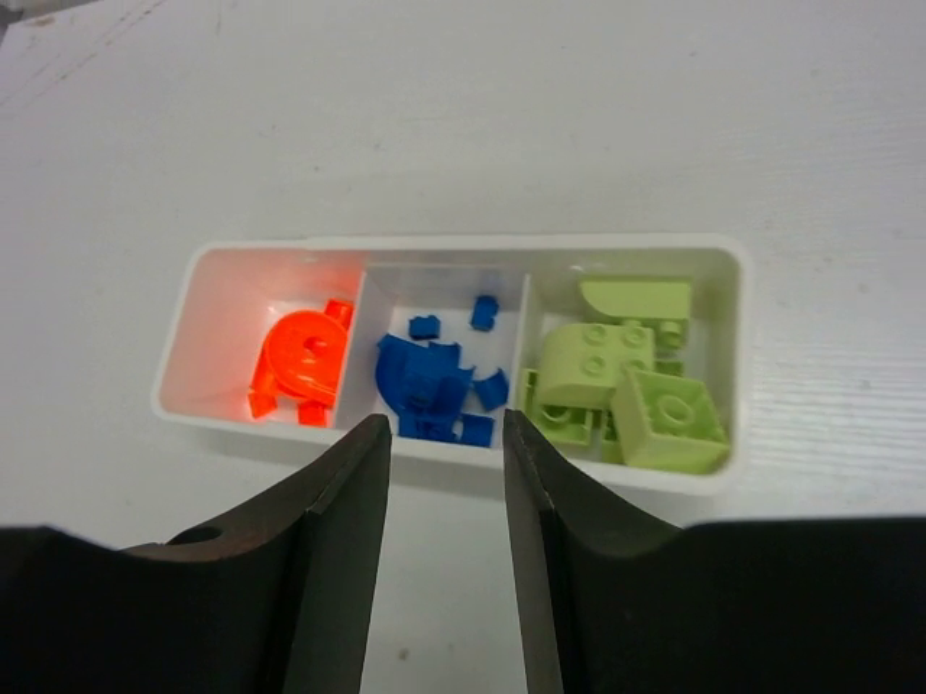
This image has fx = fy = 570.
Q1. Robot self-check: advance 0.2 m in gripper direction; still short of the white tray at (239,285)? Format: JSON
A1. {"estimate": false}

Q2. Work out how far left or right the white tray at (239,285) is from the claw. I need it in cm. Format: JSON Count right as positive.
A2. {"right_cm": -12.6}

